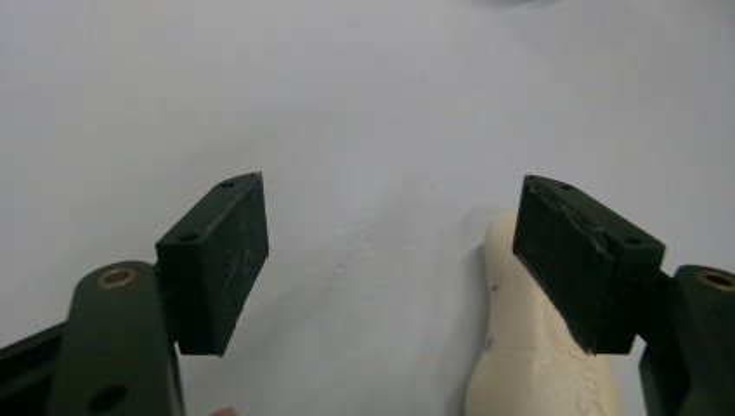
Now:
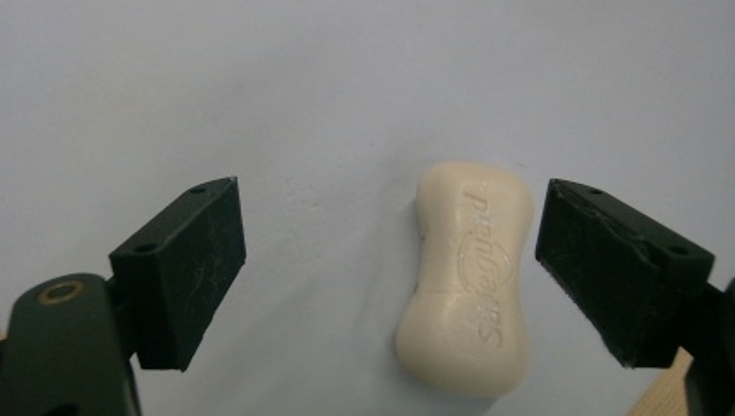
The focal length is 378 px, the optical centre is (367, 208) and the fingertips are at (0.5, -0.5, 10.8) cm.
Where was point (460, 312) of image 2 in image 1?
[553, 376]
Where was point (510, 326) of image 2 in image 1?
[609, 402]
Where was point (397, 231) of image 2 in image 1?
[459, 280]
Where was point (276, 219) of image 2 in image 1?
[326, 250]
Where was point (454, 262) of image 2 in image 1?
[541, 316]
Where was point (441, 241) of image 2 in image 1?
[522, 290]
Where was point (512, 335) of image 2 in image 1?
[612, 412]
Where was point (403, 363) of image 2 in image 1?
out of view
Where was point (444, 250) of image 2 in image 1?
[527, 300]
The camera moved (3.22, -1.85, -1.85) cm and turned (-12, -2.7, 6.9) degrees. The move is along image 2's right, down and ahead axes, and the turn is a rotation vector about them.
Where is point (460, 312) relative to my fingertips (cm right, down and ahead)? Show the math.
In image 1: (553, 376)
Lens distortion: small
Corrected for the turn = (553, 376) rotated by (12, 2.7, -6.9) degrees = (577, 268)
Disparity in x = 577 − 460 = 117 px
Pixels from centre = 577 − 367 = 210 px
Depth = (focal length × move right − pixels from centre × move ahead) ÷ disparity = (378 × 3.22 − 210 × (-1.85)) ÷ 117 = (1217.16 − (-388.5)) ÷ 117 = 1605.66 ÷ 117 = 13.7 cm
Right of the camera = (x − centre x) × depth ÷ focal length = (460 − 367) × 13.7 ÷ 378 = 3.4 cm
Down from the camera = (y − centre y) × depth ÷ focal length = (312 − 208) × 13.7 ÷ 378 = 3.8 cm
Offset = (right, down, depth) − fingertips = (3.4, 3.8, 13.7) − (0.5, -0.5, 10.8) = (2.9, 4.3, 2.9) cm
Between the fingers? no
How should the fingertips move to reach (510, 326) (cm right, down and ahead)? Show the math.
In image 1: (609, 402)
Lens distortion: small
Corrected for the turn = (609, 402) rotated by (12, 2.7, -6.9) degrees = (632, 286)
Disparity in x = 632 − 510 = 122 px
Pixels from centre = 632 − 367 = 265 px
Depth = (focal length × move right − pixels from centre × move ahead) ÷ disparity = (378 × 3.22 − 265 × (-1.85)) ÷ 122 = (1217.16 − (-490.25)) ÷ 122 = 1707.41 ÷ 122 = 14.0 cm
Right of the camera = (x − centre x) × depth ÷ focal length = (510 − 367) × 14.0 ÷ 378 = 5.3 cm
Down from the camera = (y − centre y) × depth ÷ focal length = (326 − 208) × 14.0 ÷ 378 = 4.4 cm
Offset = (right, down, depth) − fingertips = (5.3, 4.4, 14.0) − (0.5, -0.5, 10.8) = (4.8, 4.9, 3.2) cm
Between the fingers? no
